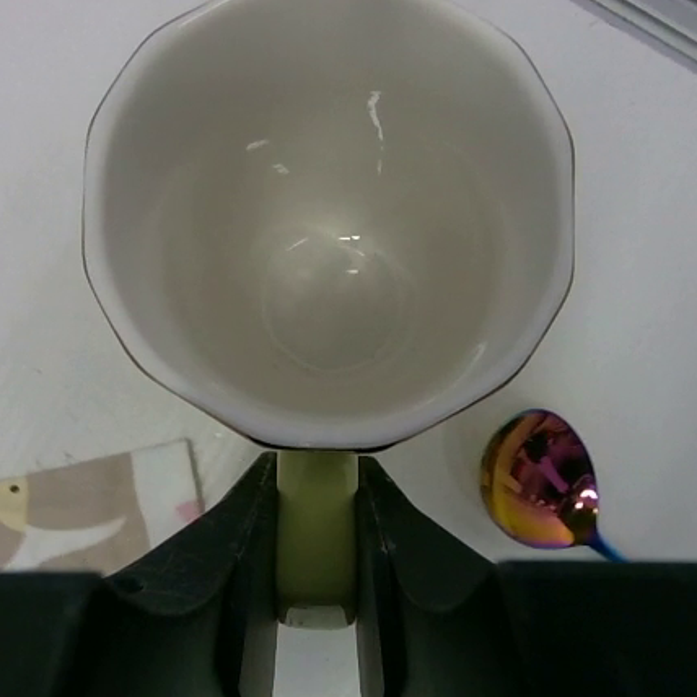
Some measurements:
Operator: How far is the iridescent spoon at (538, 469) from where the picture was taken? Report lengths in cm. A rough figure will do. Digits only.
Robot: 19
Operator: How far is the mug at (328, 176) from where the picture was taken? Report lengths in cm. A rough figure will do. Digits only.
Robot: 14
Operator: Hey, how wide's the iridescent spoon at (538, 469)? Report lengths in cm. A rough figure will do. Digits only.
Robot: 3
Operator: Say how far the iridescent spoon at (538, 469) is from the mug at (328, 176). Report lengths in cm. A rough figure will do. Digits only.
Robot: 11
